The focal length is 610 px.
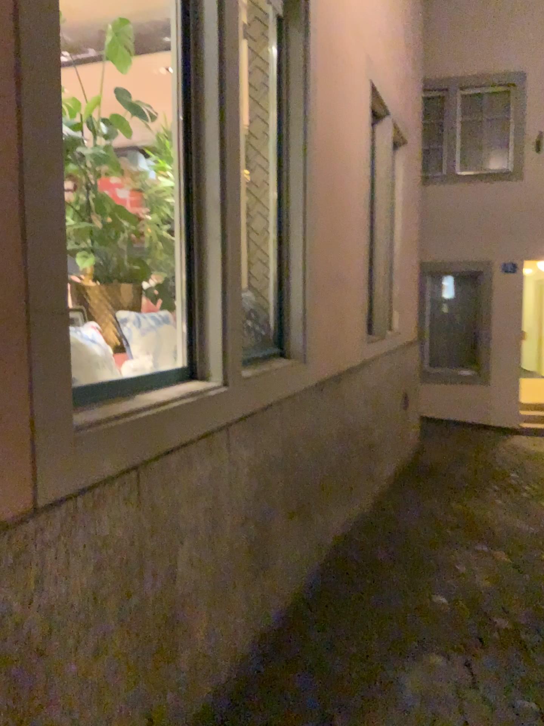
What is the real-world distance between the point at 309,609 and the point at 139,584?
164 centimetres

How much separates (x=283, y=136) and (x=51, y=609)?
2642 millimetres

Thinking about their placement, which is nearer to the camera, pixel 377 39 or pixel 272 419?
pixel 272 419

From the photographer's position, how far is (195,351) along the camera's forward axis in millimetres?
2373

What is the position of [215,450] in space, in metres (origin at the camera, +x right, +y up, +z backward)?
(-0.20, -0.35, -2.24)

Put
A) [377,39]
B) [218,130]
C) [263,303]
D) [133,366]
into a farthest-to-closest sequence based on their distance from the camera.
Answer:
[377,39], [263,303], [218,130], [133,366]

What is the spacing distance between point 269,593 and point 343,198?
2.46 m

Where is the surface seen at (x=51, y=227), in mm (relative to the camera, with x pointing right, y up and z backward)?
(-499, 291, -1376)

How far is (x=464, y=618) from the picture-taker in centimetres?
314

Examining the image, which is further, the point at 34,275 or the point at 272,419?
the point at 272,419

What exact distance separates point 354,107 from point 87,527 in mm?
3539

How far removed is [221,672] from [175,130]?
204 centimetres

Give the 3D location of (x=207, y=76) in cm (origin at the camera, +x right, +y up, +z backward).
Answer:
(-24, 105, -228)

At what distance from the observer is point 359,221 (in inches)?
175

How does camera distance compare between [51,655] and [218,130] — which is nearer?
[51,655]

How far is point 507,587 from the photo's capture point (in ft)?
11.8

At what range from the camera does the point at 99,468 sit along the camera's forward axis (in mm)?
1583

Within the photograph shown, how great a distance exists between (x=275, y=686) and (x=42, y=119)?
7.17 ft

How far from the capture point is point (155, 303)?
2.90 m

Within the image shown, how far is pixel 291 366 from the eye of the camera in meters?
3.08

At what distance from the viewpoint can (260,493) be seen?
2.65m

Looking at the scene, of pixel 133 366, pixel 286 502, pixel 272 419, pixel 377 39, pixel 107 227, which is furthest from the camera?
pixel 377 39

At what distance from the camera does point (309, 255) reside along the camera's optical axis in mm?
3367
